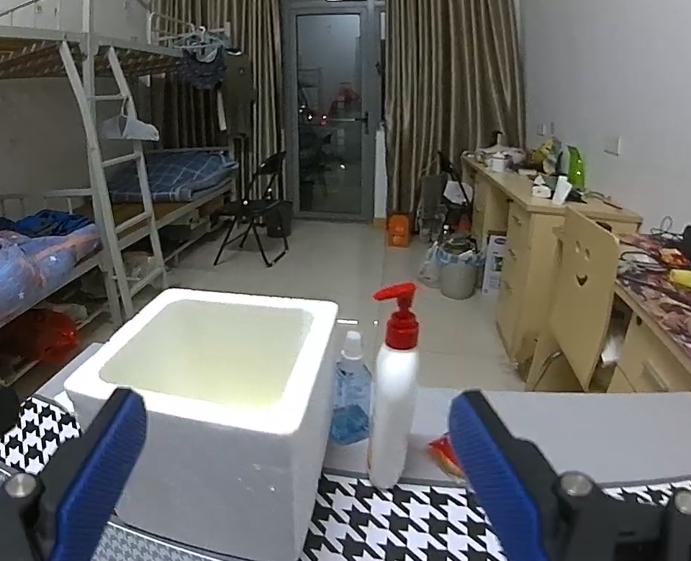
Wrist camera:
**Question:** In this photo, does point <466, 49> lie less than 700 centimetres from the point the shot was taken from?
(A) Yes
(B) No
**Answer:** (A)

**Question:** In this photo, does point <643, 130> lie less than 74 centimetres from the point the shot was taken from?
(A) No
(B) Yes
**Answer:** (A)

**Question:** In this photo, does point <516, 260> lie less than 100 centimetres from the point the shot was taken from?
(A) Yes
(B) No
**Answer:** (B)

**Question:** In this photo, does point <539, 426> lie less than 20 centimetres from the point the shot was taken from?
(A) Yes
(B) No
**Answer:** (B)

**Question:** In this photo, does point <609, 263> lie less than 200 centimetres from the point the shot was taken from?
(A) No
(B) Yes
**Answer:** (B)

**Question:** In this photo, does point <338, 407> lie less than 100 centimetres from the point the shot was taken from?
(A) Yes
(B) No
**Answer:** (A)

